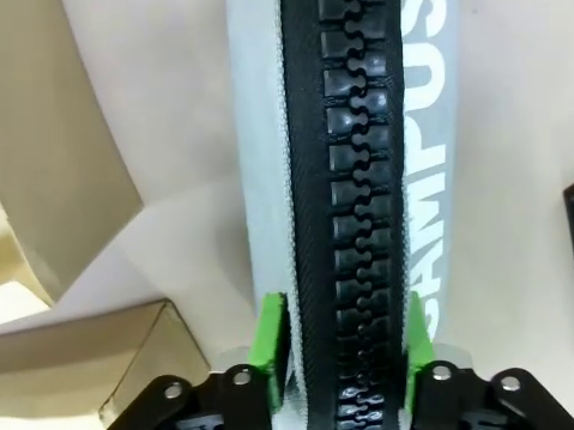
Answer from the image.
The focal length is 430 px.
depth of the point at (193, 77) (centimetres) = 17.7
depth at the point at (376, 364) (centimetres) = 10.7
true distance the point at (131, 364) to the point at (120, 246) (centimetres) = 6.4
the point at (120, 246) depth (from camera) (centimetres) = 21.2
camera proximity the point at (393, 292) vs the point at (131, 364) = point at (393, 292)
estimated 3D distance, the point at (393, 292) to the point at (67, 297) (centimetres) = 20.3
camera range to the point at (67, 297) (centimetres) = 23.0
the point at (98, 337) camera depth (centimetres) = 21.0
